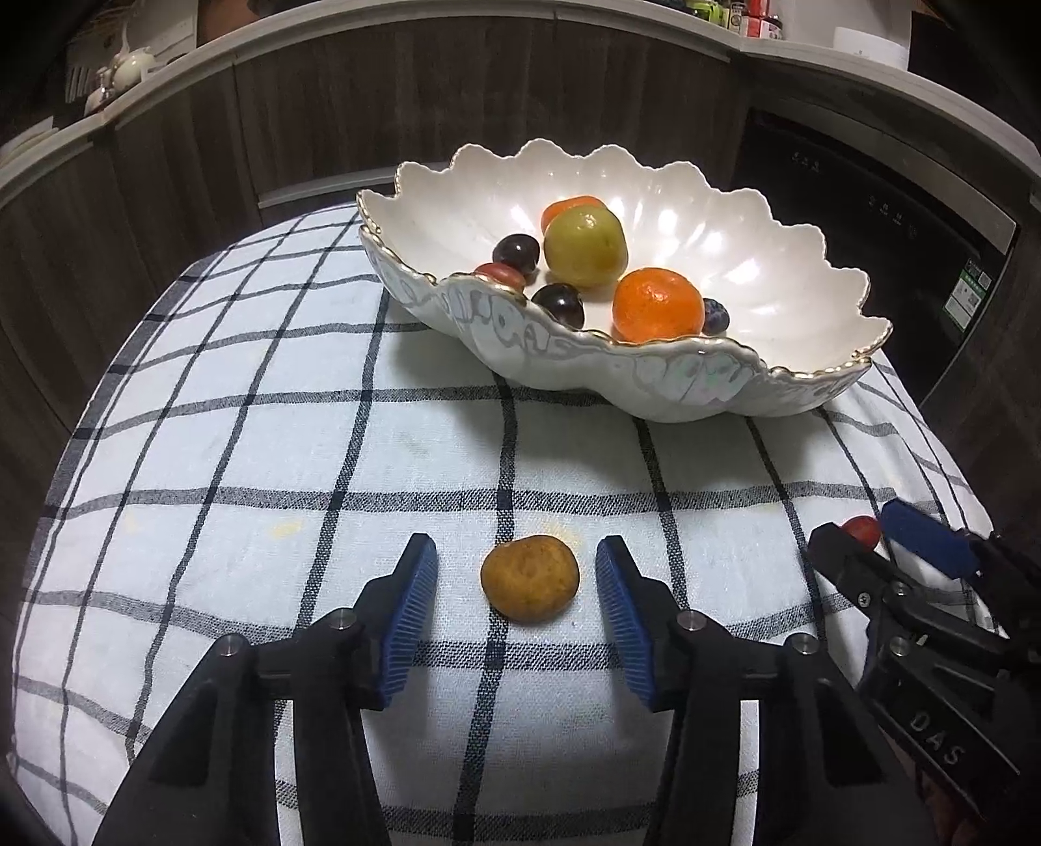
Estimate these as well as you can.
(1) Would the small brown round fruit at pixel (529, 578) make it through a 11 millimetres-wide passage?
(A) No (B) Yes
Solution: (A)
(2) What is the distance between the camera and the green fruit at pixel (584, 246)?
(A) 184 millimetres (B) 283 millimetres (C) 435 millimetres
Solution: (A)
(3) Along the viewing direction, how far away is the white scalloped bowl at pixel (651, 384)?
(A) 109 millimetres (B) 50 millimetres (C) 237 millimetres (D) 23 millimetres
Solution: (A)
